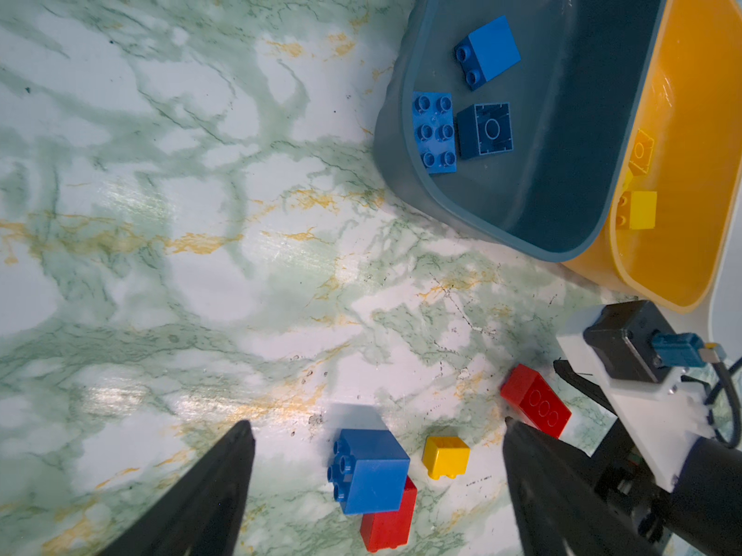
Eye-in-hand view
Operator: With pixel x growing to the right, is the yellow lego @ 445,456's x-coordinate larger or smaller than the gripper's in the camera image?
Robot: larger
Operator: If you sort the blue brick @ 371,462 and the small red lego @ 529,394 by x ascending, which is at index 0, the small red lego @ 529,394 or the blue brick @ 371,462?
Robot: the blue brick
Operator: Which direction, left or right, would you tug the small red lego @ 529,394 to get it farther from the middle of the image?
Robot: right
